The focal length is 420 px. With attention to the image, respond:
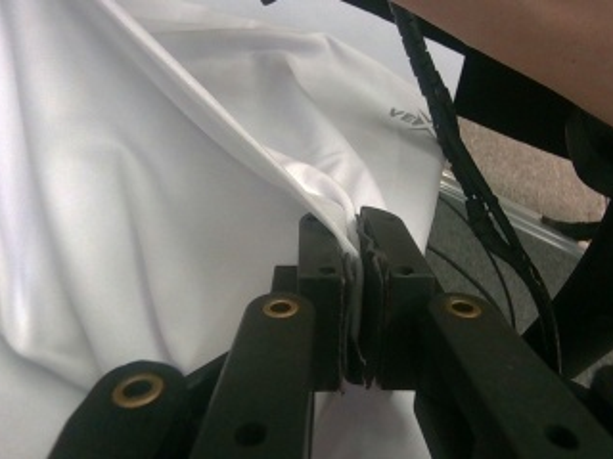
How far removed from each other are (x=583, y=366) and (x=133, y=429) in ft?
1.425

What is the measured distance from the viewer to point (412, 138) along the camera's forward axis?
0.258 metres

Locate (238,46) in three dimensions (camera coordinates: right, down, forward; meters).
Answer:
(-0.042, -0.114, 0.258)

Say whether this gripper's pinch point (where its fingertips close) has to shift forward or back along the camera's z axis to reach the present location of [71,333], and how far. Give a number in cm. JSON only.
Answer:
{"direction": "forward", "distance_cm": 2.2}

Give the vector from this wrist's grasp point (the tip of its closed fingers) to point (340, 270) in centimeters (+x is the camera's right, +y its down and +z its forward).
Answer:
(-0.3, 0.1, -3.0)

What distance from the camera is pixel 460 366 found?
59mm

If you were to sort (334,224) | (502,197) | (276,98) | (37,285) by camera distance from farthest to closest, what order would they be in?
(502,197) > (276,98) > (37,285) > (334,224)

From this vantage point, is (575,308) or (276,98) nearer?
(276,98)

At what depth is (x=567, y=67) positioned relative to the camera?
0.201 metres

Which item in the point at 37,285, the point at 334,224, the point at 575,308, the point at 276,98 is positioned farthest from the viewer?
the point at 575,308

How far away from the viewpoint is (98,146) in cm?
16.7

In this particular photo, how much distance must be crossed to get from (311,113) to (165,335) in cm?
13.7

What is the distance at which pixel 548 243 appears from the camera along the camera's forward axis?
111.7 centimetres

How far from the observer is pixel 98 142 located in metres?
0.167

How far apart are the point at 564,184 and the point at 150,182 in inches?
56.42

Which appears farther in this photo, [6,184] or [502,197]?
[502,197]

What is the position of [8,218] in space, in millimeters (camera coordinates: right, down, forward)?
(-108, -4, 150)

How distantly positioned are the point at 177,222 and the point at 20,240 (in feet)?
0.178

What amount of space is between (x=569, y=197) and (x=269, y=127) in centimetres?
133.1

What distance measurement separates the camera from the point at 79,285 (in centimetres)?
13.9

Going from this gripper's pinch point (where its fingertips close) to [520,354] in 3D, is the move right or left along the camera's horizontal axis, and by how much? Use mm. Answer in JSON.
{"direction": "right", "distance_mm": 21}

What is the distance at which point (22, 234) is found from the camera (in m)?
0.149

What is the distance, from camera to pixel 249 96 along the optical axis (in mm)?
236

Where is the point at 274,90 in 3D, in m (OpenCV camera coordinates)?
(-0.018, -0.079, 0.237)

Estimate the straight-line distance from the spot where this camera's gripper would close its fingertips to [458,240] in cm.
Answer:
105.0

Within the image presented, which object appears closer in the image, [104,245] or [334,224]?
[334,224]

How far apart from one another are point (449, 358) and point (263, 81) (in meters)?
0.214
